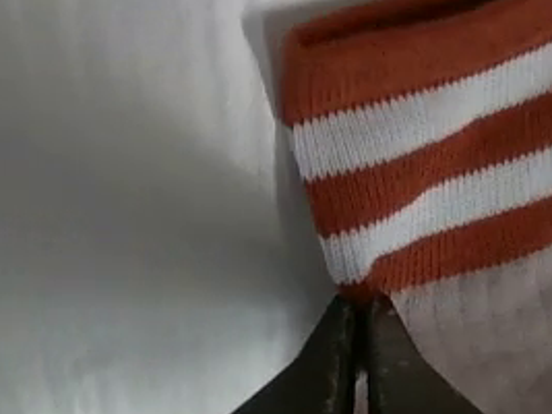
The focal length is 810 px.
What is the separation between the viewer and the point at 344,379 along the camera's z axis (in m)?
0.102

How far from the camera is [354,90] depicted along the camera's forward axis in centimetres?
13.0

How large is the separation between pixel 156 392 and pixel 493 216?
0.072 metres

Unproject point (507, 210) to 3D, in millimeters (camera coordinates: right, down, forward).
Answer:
(46, 1, 157)

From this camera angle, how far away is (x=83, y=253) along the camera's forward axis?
12.8cm

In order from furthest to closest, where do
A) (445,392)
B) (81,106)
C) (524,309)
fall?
(524,309) → (81,106) → (445,392)

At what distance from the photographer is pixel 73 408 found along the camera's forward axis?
140 millimetres

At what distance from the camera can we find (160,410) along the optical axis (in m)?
0.148

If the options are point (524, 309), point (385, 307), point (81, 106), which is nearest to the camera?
point (81, 106)

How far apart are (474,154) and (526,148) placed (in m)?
0.012

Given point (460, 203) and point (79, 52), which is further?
point (460, 203)

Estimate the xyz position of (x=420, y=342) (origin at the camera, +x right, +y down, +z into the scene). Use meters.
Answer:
(0.029, 0.027, 0.158)

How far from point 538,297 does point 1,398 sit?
0.106 m

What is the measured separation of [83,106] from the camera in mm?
117

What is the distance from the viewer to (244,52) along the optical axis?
0.123m

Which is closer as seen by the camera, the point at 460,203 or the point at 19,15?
the point at 19,15

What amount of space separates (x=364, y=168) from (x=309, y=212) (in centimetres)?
1.3

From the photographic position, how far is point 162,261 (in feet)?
0.441

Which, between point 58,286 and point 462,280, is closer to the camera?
point 58,286

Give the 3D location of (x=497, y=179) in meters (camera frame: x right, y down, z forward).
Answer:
(0.043, -0.005, 0.153)

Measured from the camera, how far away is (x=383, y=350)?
112mm

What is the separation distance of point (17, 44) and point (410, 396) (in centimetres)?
6.8
